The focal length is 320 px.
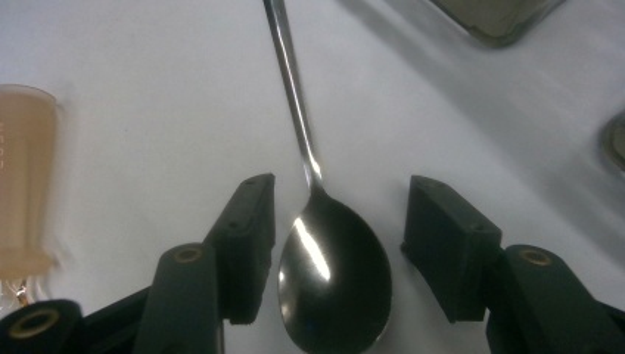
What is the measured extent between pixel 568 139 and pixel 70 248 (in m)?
0.193

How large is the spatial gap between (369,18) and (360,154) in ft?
0.188

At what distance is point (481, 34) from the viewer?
11.7 centimetres

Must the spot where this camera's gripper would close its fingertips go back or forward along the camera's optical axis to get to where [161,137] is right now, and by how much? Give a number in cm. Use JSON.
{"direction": "forward", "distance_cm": 2.3}

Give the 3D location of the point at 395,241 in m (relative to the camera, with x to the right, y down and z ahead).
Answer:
(0.029, 0.022, 0.110)

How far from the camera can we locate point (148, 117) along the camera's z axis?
0.456 feet

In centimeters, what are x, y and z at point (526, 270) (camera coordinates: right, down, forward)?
(4.0, 1.8, 6.0)

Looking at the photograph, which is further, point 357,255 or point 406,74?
point 406,74

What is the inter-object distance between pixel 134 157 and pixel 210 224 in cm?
4.7

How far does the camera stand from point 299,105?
0.416 feet

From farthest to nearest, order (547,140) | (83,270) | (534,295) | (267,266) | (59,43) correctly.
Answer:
1. (59,43)
2. (83,270)
3. (547,140)
4. (267,266)
5. (534,295)

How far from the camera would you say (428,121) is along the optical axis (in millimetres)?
117

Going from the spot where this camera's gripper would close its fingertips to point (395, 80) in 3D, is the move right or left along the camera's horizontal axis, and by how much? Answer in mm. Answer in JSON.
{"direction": "right", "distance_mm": 23}

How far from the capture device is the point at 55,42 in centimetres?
15.9

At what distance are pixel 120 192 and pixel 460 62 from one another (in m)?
0.145

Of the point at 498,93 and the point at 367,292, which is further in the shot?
the point at 498,93

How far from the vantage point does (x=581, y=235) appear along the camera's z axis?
0.330 ft

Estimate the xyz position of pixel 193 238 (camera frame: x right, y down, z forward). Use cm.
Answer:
(-4.6, 2.4, 12.3)

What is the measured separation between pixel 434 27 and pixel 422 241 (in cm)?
8.7

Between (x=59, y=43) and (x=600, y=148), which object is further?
(x=59, y=43)

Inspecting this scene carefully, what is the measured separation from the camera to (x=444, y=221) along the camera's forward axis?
7.4cm

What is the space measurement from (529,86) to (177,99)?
13.8 centimetres

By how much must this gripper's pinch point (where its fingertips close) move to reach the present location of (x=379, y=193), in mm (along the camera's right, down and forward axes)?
(15, -1, 2)

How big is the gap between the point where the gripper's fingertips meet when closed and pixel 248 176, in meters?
0.036

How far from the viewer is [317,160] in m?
0.121

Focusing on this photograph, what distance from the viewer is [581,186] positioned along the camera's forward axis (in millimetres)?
103

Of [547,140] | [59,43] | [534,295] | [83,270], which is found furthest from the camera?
[59,43]
